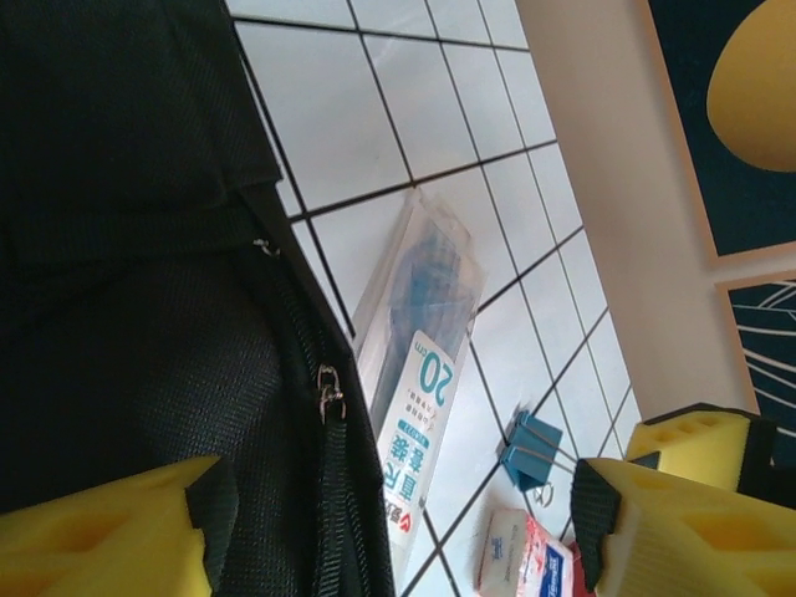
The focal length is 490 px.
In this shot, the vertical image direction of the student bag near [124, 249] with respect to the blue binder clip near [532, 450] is up.
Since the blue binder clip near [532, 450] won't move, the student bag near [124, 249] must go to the right in the image to meet it.
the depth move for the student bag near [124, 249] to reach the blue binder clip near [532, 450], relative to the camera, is farther
